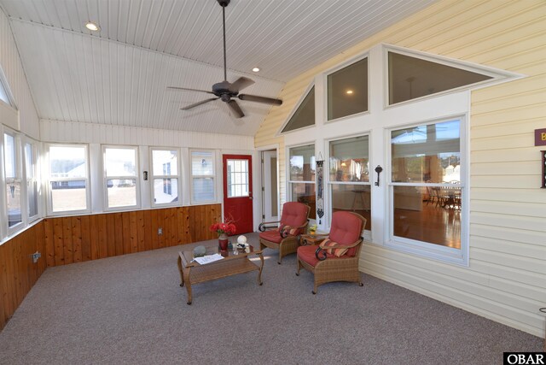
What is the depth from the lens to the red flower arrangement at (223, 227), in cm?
371.5
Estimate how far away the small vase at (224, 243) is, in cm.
366.4
